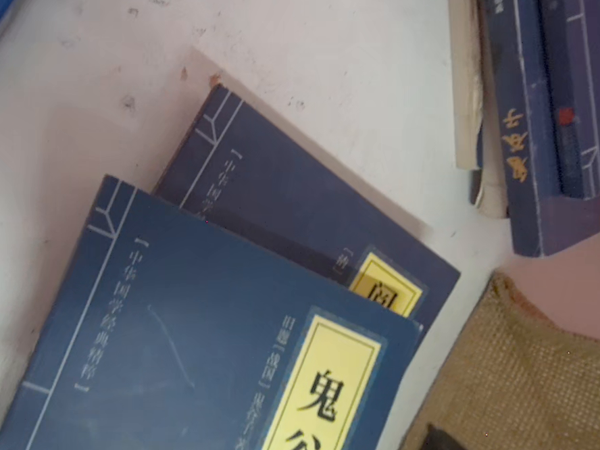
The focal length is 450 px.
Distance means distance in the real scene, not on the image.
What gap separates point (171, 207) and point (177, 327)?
0.04 m

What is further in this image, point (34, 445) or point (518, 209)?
point (518, 209)

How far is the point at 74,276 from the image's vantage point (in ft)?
0.43

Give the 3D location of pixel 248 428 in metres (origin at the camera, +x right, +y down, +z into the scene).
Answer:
(-0.020, 0.068, 0.167)

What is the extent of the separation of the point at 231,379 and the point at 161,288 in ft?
0.14

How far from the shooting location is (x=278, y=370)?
0.560ft

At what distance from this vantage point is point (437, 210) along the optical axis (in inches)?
9.50

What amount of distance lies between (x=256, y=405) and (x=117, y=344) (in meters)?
0.06

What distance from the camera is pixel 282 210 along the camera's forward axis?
0.18 meters

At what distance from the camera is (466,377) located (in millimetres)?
254

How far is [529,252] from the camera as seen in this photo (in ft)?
0.75

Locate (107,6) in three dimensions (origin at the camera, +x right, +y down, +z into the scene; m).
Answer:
(-0.069, -0.074, 0.149)

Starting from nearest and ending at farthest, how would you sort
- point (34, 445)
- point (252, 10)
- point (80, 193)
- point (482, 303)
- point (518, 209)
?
point (34, 445), point (80, 193), point (252, 10), point (518, 209), point (482, 303)

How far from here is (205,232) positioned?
15.0cm

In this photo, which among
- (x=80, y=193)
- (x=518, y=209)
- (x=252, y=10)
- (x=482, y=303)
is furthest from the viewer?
(x=482, y=303)

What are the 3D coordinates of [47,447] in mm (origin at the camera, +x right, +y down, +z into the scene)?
(-81, 67, 134)

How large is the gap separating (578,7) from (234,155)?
0.469 ft

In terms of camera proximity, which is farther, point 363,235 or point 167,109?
point 363,235

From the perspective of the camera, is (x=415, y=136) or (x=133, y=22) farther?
(x=415, y=136)

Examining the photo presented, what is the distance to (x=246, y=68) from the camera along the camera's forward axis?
0.18 m

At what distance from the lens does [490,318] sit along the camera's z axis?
26.2 cm

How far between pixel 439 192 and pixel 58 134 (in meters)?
0.18

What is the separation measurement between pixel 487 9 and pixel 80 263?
0.19 metres
